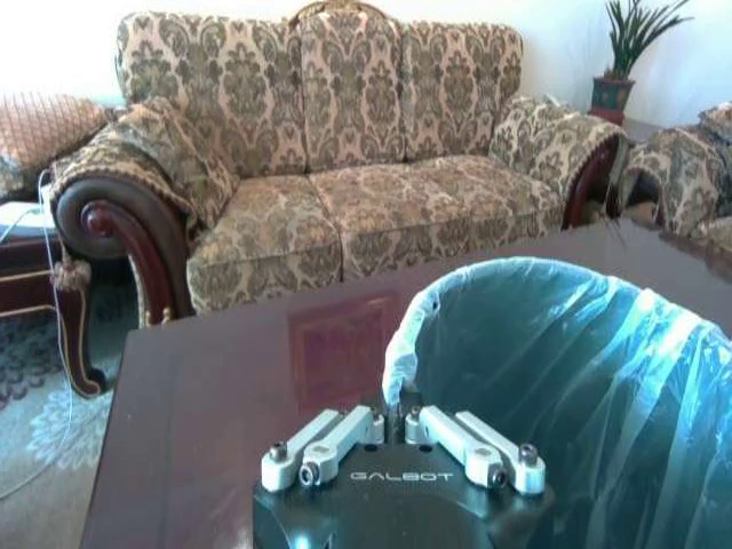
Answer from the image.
Prompt: Tell me if the point at x=172, y=31 is nearer to the camera than 2.2 m. Format: JSON
Response: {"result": true}

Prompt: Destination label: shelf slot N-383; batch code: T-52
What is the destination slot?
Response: The destination is shelf slot N-383.

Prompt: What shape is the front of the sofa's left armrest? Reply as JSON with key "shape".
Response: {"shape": "scroll"}

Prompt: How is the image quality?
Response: Bright, slightly soft and grainy

Prompt: Give me the depth of the bin at x=572, y=379. I need it in metres. Format: JSON
Response: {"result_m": 0.29}

Prompt: How far is the point at x=174, y=214 from where the picture was taken, in metres? Format: JSON
Response: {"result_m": 1.21}

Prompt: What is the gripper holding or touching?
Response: Rim of a plastic-lined container

